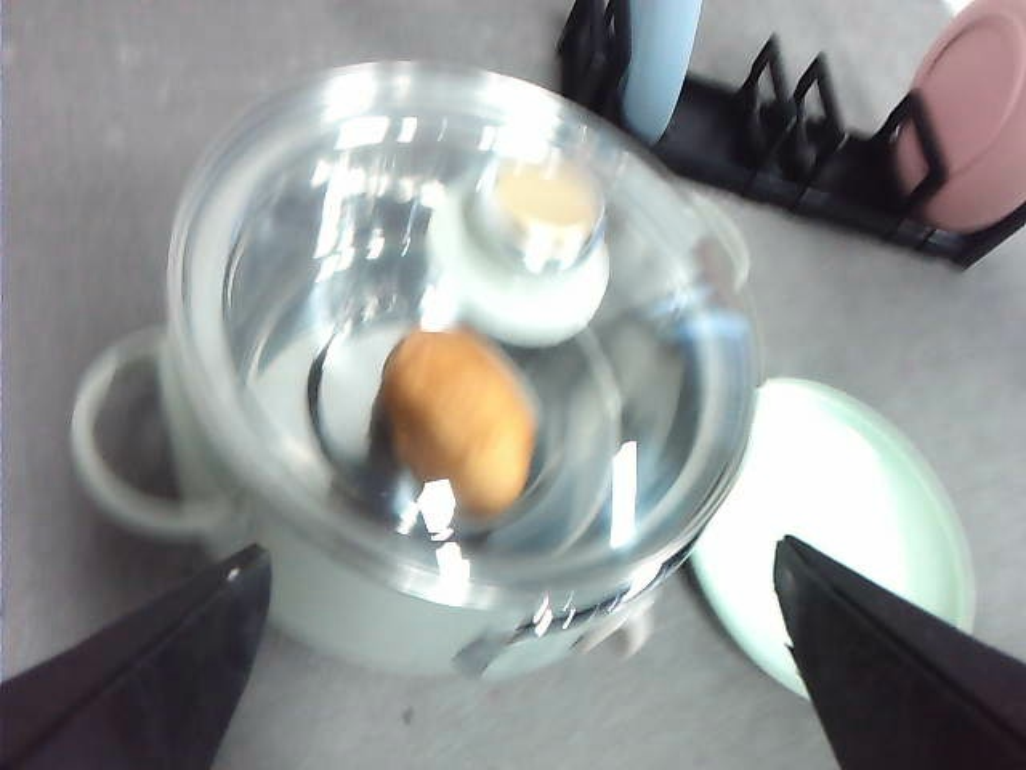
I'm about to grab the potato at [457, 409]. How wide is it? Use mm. approx. 79 millimetres
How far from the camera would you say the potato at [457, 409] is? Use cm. approx. 31.1 centimetres
